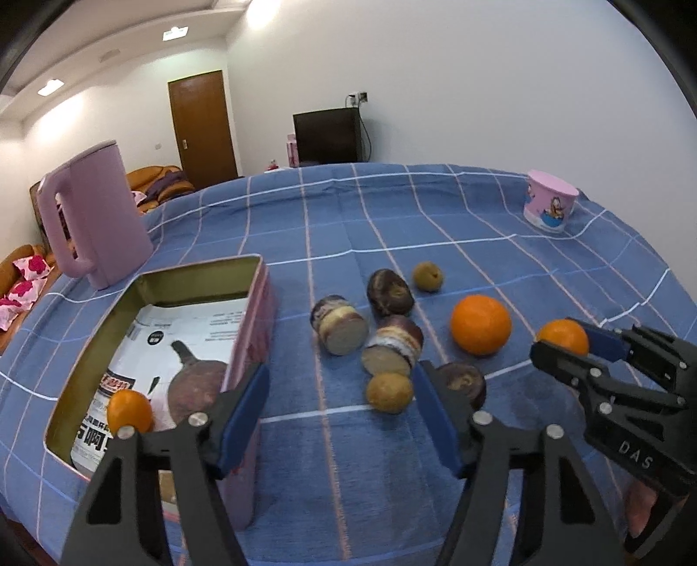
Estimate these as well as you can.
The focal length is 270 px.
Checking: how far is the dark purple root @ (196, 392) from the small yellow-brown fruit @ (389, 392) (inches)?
around 4.0 in
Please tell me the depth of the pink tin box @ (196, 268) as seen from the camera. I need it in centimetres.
around 21.9 cm
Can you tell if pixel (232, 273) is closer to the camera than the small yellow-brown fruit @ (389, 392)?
no
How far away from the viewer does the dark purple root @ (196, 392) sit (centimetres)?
around 11.3 cm
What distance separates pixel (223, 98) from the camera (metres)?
around 3.006 m
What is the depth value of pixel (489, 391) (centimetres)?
around 15.1 cm
